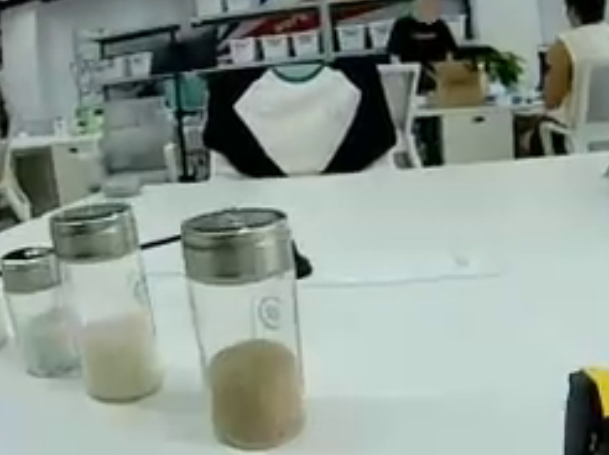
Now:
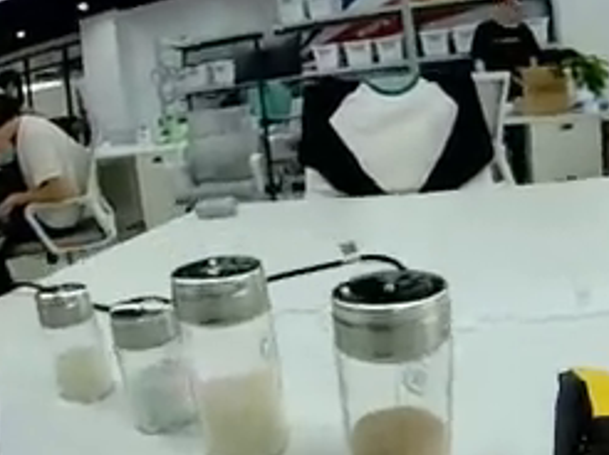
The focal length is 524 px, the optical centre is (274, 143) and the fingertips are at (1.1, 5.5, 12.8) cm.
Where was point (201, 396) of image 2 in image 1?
[82, 340]
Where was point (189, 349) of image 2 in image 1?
[72, 295]
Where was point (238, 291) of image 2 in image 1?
[108, 228]
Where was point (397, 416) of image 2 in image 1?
[252, 349]
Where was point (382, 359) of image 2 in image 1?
[226, 281]
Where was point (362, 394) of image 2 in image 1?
[214, 322]
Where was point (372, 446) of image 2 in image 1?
[229, 379]
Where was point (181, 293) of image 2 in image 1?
[58, 232]
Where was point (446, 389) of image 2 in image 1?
[294, 319]
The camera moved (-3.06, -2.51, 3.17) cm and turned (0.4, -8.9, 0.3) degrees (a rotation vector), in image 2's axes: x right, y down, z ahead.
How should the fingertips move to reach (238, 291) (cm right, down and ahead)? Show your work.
Match in image 1: (108, 228)
Lens distortion: small
Corrected for the turn = (108, 228) rotated by (-0.4, 8.9, -0.3) degrees = (194, 229)
Parallax in y = 229 - 291 = -62 px
Pixels from centre = 229 - 143 = 86 px
Depth = (focal length * move down - pixels from centre * move ahead) / parallax = (524 * (-2.51) - 86 * 3.17) / (-62) = (-1315.24 - 272.62) / (-62) = -1587.86 / (-62) = 25.6 cm
Right of the camera ~ -1.8 cm
Down from the camera ~ 7.5 cm
Offset = (right, down, depth) - fingertips = (-1.8, 7.5, 25.6) - (1.1, 5.5, 12.8) = (-2.9, 2.0, 12.8) cm
Between the fingers? no
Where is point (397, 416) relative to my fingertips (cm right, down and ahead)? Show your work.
Match in image 1: (252, 349)
Lens distortion: too large to triangulate
Depth by eye ~ 20.0 cm
Right of the camera ~ 5.3 cm
Down from the camera ~ 11.9 cm
Offset = (right, down, depth) - fingertips = (5.3, 11.9, 20.0) - (1.1, 5.5, 12.8) = (4.2, 6.4, 7.2) cm
Between the fingers? no
